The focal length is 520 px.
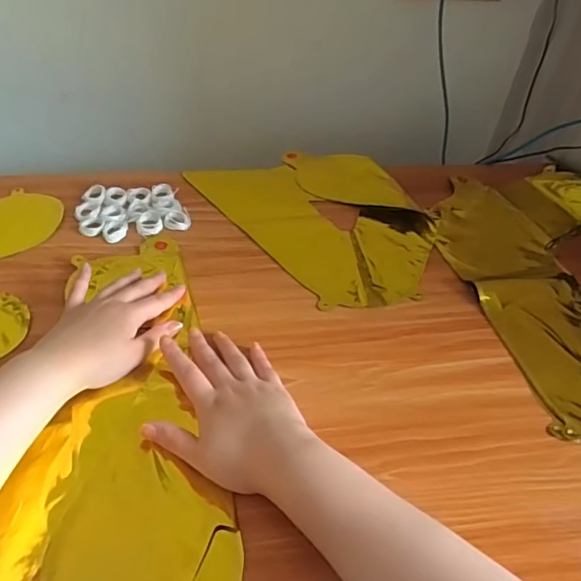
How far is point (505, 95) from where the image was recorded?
0.912 metres

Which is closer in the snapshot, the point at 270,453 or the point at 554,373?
the point at 270,453

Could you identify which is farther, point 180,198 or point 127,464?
point 180,198

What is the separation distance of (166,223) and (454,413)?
0.383 meters

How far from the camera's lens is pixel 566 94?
0.771 metres

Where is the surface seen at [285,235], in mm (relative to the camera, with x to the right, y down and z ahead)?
(-6, -67, 634)

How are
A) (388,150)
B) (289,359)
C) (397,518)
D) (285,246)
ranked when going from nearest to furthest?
1. (397,518)
2. (289,359)
3. (285,246)
4. (388,150)

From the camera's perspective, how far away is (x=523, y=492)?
43.5 cm

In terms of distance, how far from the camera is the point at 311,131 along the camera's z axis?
2.935 ft

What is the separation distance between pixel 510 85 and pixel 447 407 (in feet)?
2.151

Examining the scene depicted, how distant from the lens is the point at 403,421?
471mm

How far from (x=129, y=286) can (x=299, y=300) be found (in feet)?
0.589

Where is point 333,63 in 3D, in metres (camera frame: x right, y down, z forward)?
(0.068, -0.367, 0.845)

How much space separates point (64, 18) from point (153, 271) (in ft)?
1.864

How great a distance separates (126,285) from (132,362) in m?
0.101

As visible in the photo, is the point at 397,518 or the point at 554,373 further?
the point at 554,373

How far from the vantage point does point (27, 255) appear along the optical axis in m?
0.583

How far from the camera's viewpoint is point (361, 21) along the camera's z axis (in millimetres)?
804

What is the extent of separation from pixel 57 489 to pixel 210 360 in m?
0.160

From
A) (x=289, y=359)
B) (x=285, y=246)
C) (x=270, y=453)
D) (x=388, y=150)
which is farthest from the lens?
(x=388, y=150)

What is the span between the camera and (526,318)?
0.574 metres

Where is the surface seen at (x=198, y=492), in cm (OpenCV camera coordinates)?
(-7.2, 15.7, 40.9)

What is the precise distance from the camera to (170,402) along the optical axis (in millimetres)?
472
